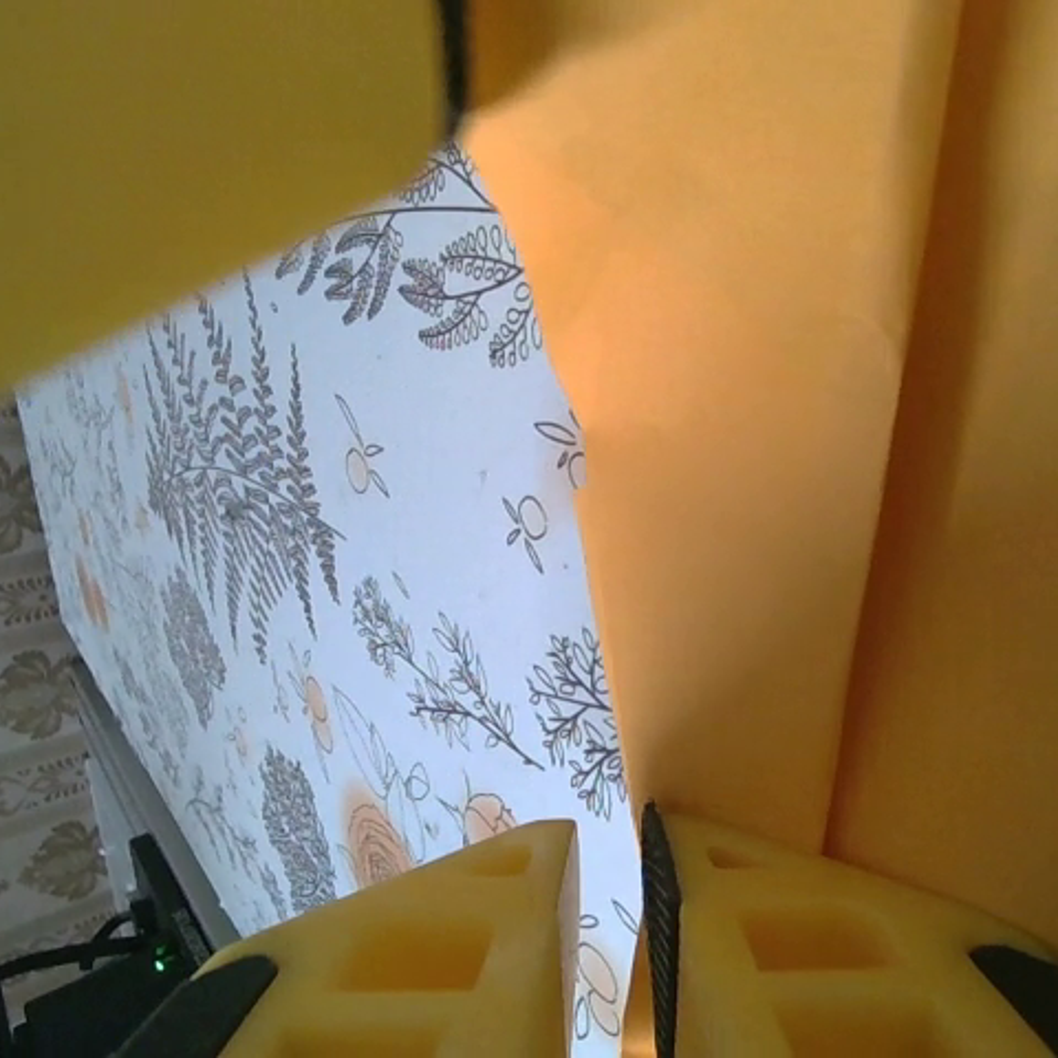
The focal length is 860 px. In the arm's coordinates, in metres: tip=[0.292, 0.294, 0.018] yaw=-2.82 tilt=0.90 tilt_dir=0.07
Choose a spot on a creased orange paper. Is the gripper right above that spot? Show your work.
Creased orange paper: at (957, 441)
Spot straight below the gripper: (649, 841)
Error right in the picture ≈ 0.032 m
Error up in the picture ≈ 0.047 m
Picture right, in the arm's axes = (cos(yaw), sin(yaw)) = (cos(-2.82), sin(-2.82)) = (-0.949, -0.316)
Picture up, in the arm's axes = (-sin(yaw), cos(yaw)) = (0.316, -0.949)
Move = error right * picture right + error up * picture up = 0.032 * (-0.949, -0.316) + 0.047 * (0.316, -0.949) = (-0.016, -0.055) m
Target = tip + move = (0.292, 0.294) + (-0.016, -0.055) = (0.276, 0.239) m
Distance to move = sqrt((-0.016)^2 + (-0.055)^2) = 0.057 m
Lined up (within 0.02 m)? 0.057 >= 0.02, so no
